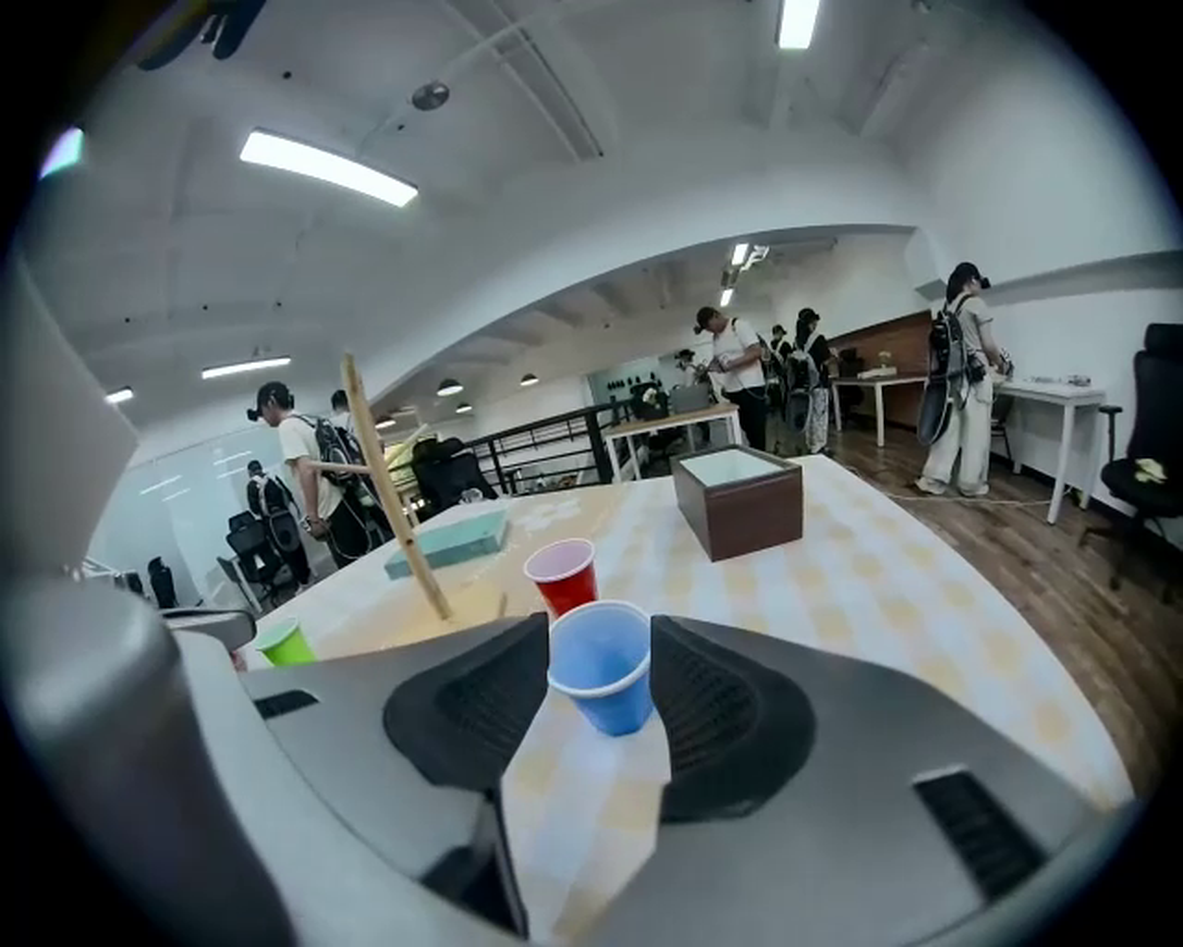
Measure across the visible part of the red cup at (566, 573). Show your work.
Physical size ~ 5.8 cm
Edge pixels: (537, 587), (591, 563)
Size in pixels = sqrt((591 - 537)**2 + (587 - 563)**2) = 59 px
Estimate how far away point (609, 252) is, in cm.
226.0
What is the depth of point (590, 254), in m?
2.308
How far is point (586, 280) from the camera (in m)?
2.419
